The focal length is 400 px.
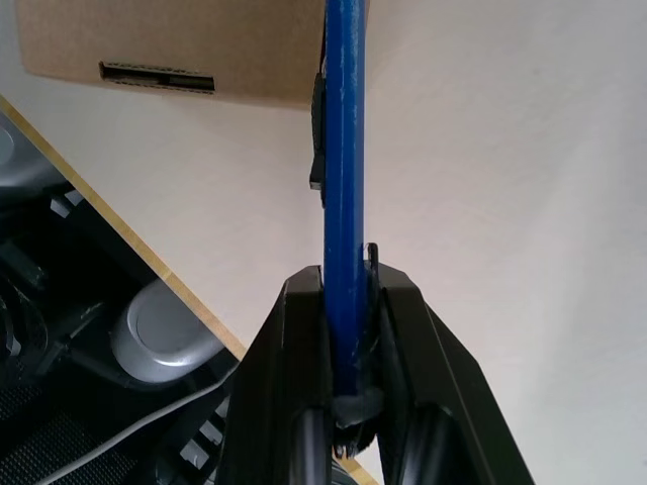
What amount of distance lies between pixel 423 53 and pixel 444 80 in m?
0.01

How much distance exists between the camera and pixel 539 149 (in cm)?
13.7

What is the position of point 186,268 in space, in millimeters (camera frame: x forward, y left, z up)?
(192, 62, -12)

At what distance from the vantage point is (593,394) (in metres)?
0.16

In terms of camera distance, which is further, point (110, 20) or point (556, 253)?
point (556, 253)

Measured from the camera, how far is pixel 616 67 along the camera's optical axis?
123 millimetres

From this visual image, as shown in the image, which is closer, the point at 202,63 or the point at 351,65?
the point at 351,65

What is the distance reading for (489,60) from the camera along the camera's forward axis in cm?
13.2

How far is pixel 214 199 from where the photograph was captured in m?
0.18

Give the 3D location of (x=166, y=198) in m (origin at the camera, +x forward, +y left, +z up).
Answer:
(0.183, 0.068, 0.021)

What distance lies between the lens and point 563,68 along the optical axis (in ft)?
0.42

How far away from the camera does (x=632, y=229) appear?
5.36 inches

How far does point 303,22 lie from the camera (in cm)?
9.2

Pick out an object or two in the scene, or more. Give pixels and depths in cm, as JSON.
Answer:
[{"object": "blue cutter", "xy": [343, 193], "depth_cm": 7.1}, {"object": "box", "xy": [193, 41], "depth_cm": 10.2}]

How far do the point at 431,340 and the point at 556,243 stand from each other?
0.11m

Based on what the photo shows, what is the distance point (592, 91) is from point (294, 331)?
0.13 m

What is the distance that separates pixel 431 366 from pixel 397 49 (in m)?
0.12

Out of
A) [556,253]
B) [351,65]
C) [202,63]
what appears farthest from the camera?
[556,253]
